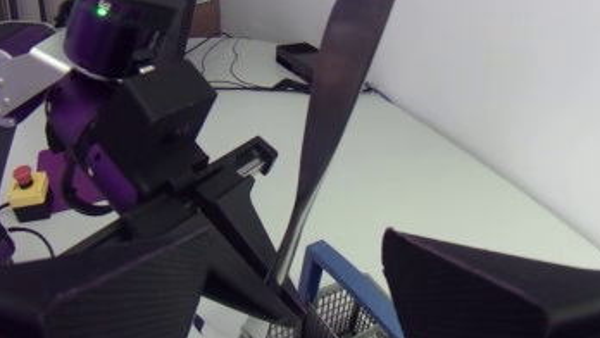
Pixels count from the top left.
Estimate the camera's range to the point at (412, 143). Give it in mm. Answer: 865 millimeters
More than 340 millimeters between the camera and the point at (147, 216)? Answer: No
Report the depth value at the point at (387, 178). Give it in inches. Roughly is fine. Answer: 30 inches
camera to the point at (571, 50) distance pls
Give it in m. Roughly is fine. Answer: 0.55 meters
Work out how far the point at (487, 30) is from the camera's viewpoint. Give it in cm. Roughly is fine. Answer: 71 centimeters
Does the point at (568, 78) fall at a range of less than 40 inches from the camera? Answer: Yes
